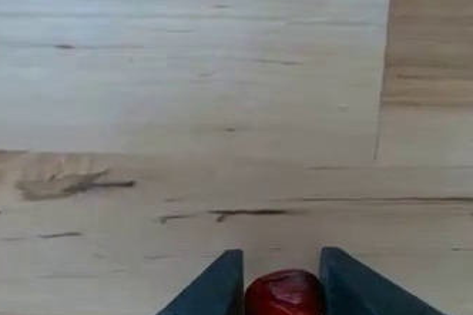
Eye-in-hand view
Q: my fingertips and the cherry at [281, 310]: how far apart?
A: Looks like 1 cm.
